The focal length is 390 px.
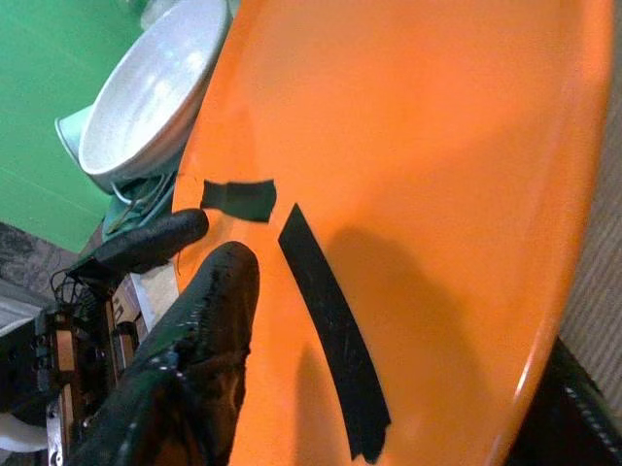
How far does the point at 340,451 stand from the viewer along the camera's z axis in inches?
3.91

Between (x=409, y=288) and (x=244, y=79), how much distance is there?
0.17 metres

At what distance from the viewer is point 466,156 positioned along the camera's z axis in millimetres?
84

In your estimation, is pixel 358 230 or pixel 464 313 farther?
pixel 358 230

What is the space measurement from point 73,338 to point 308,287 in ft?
0.56

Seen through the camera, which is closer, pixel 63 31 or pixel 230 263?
pixel 230 263

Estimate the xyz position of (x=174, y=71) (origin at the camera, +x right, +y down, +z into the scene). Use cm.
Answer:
(-11.6, -13.7, 33.8)

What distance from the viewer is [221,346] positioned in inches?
2.59

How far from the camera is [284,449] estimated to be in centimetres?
11.6

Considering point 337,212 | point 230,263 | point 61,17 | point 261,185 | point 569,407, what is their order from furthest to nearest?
point 61,17
point 261,185
point 337,212
point 230,263
point 569,407

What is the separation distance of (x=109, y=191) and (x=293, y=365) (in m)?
0.31

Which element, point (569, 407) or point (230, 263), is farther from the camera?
point (230, 263)

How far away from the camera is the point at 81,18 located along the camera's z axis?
49.1 cm

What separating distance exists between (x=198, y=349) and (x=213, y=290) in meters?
0.01

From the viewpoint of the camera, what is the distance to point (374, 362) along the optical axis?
94 millimetres

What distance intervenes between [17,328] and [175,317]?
208 millimetres

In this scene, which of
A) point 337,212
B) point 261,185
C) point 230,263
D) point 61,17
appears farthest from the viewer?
point 61,17

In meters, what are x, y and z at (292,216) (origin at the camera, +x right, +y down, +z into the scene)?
(-0.007, -0.005, 0.143)

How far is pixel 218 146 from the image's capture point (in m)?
0.23

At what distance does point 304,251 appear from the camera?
0.426 ft

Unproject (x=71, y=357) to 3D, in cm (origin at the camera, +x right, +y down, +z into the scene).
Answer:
(-12.8, 6.7, 21.3)

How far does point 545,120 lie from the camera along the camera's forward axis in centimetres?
6.4

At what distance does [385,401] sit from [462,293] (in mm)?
31
